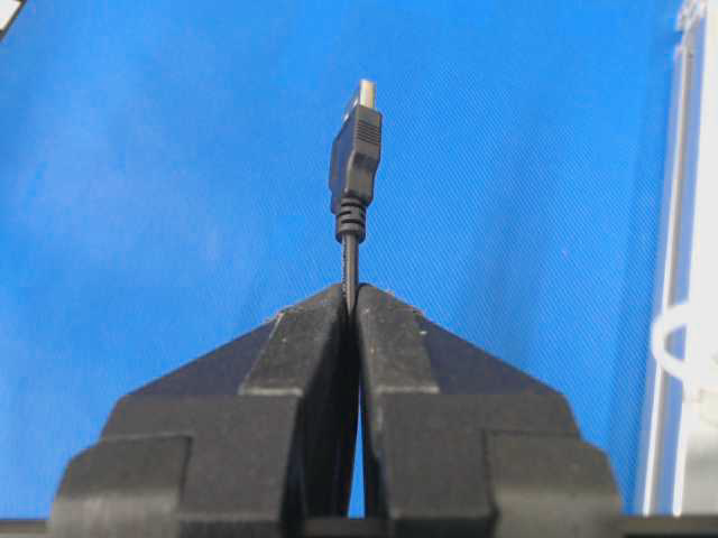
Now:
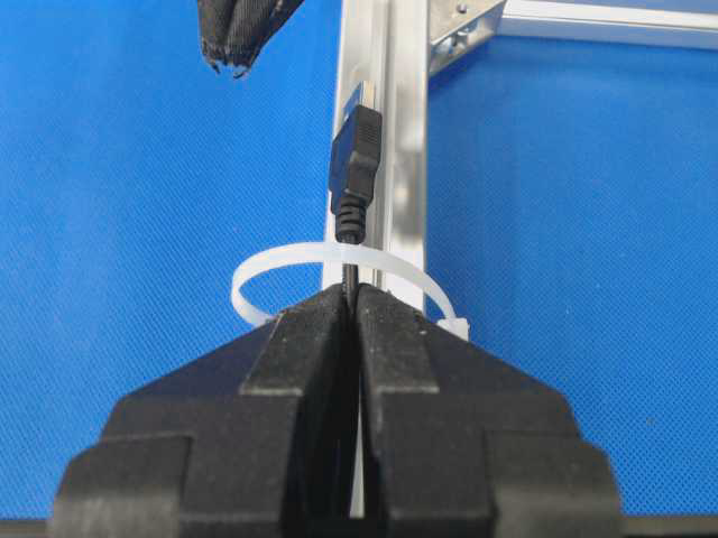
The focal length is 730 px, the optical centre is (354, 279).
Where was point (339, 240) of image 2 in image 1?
moved
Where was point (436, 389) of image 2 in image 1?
on the gripper
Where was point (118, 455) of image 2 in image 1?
on the gripper
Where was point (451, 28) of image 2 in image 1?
out of view
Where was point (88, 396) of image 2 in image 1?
hidden
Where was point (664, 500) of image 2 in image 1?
out of view
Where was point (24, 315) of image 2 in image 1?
hidden
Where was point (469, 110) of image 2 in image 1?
out of view
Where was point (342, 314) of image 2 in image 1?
on the gripper
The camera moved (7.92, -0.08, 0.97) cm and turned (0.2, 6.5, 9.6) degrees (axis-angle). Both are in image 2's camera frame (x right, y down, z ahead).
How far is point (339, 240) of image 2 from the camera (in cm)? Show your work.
In image 1: it moved, so can't triangulate
Estimated depth ≈ 14.6 cm
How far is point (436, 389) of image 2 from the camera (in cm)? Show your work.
In image 1: it moves with the camera, so can't triangulate
Estimated depth ≈ 9.2 cm
